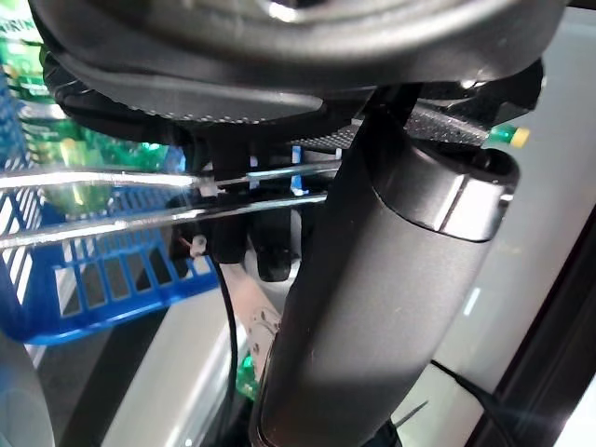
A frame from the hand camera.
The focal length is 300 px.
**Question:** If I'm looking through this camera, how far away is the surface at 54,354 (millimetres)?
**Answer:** 735 millimeters or so.

